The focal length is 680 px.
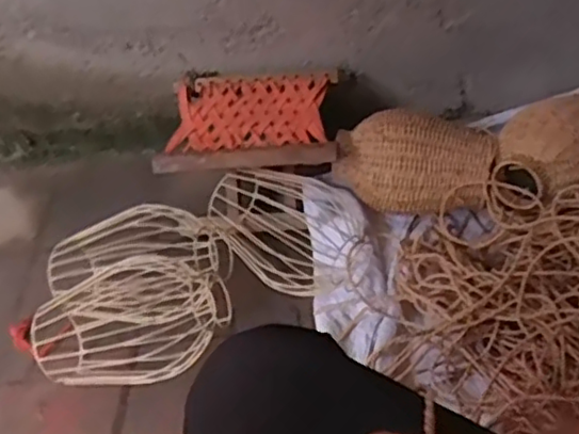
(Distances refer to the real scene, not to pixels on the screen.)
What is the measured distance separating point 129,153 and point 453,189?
2.255 ft

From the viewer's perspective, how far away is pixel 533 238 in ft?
3.295

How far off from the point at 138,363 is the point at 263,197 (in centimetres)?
33.3

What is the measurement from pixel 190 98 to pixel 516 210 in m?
0.596

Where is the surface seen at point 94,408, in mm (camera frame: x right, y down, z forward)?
(-281, 281, 1033)

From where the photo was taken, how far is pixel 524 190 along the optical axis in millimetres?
1060

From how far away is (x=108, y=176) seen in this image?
146.3cm

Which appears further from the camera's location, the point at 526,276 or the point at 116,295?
the point at 116,295

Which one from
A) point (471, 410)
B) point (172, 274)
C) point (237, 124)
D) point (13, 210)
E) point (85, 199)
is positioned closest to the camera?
point (471, 410)

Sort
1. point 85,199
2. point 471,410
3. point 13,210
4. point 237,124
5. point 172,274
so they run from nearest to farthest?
point 471,410 < point 172,274 < point 237,124 < point 13,210 < point 85,199

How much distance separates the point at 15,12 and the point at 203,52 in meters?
0.296

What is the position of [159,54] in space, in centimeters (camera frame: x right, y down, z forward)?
(-22.4, -28.5, 124.0)

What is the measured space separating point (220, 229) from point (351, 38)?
0.423 m

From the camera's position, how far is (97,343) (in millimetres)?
1094

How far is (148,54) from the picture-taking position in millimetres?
1242

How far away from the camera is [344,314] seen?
3.526 ft

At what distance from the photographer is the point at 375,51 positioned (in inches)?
48.88

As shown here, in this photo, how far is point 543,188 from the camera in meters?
1.054

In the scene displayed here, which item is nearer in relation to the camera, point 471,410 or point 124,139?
point 471,410

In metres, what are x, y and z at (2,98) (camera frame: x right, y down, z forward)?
(-0.514, -0.214, 1.319)

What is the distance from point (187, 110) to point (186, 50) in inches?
4.69

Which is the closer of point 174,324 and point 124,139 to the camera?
point 174,324

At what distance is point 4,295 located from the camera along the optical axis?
1.228 metres
